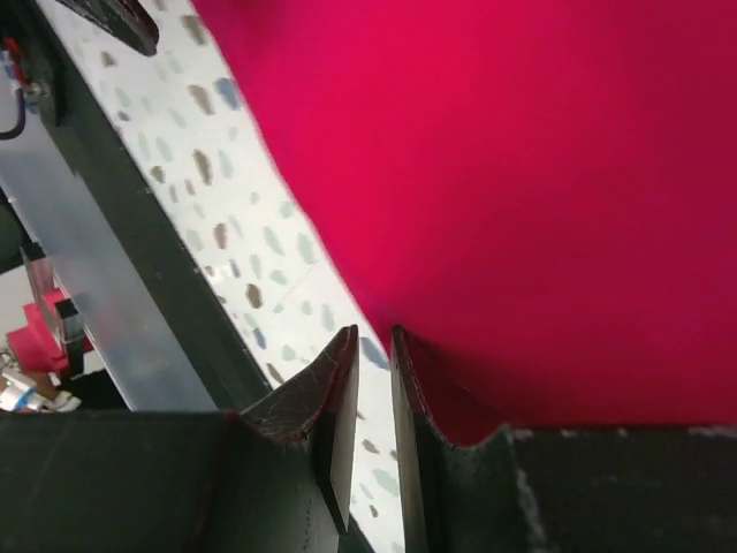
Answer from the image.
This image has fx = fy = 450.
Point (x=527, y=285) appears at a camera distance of 4 in.
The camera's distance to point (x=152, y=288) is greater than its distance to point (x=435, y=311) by 10 in.
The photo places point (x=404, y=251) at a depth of 5 in.
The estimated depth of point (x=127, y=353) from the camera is 22 in.
